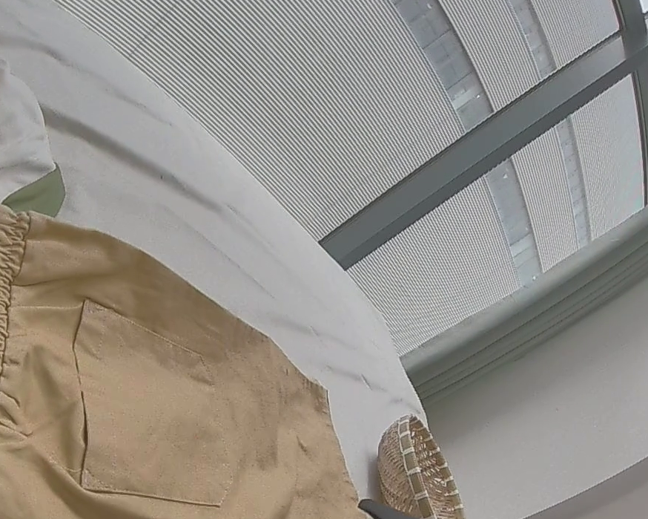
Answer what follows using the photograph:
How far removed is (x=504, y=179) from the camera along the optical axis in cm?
155.7

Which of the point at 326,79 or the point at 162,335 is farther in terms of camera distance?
the point at 326,79

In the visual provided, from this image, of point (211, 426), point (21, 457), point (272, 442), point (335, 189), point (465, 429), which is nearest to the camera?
point (21, 457)

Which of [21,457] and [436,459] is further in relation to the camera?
[436,459]

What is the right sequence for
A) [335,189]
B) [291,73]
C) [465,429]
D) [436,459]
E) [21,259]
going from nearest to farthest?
[21,259]
[436,459]
[291,73]
[335,189]
[465,429]

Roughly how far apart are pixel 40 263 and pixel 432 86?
4.842ft

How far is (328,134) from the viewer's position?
54.20 inches

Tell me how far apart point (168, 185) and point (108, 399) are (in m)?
0.420

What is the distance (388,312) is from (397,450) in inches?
50.41

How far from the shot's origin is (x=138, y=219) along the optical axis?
40.3cm

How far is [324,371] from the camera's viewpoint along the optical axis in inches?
24.32

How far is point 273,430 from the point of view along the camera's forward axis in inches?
13.21

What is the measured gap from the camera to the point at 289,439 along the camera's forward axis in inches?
14.66

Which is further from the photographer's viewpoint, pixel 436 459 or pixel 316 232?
pixel 316 232

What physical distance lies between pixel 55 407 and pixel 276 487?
21.2 centimetres

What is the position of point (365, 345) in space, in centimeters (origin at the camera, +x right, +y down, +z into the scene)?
(11.1, 21.7, 101.2)

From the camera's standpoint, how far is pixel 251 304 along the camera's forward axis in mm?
521

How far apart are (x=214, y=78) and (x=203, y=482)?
1.189 metres

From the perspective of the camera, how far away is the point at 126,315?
23.0 centimetres

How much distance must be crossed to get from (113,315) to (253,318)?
0.937 feet

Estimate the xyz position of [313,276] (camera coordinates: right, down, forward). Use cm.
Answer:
(-2.4, 4.1, 98.0)

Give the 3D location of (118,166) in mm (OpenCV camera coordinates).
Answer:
(-243, -127, 439)

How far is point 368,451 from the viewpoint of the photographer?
58.2 cm
